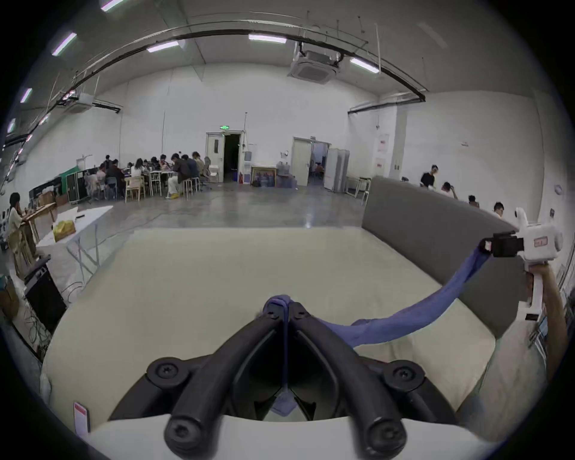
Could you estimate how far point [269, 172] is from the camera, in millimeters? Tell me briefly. Point [269, 172] lies at roughly 6415 mm from the camera.
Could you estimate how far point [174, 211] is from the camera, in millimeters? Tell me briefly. Point [174, 211] lies at roughly 3008 mm from the camera.
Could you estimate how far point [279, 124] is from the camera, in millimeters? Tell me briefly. Point [279, 124] lies at roughly 6165 mm from the camera.
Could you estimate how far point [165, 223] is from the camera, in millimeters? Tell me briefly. Point [165, 223] lies at roughly 2451 mm from the camera.
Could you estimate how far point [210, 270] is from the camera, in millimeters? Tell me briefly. Point [210, 270] lies at roughly 756 mm from the camera.
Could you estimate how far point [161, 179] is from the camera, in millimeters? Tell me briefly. Point [161, 179] lies at roughly 3989 mm from the camera.
